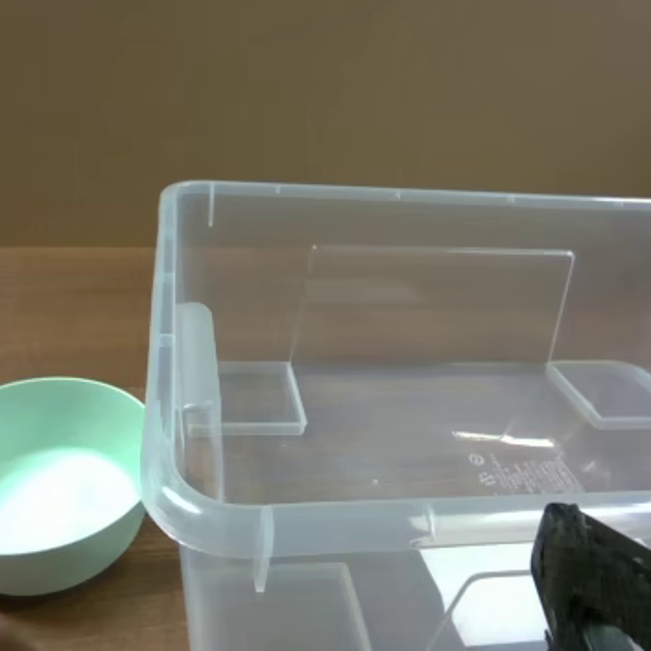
If this photo were rotated 360 degrees, which side would the pale green cup be on, left or right? Answer in JSON. -> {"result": "left"}
Bucketing x into two bins where bin 0 is the left half, which does the pale green cup fall in, column 1 or column 0? Answer in JSON. -> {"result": "column 0"}
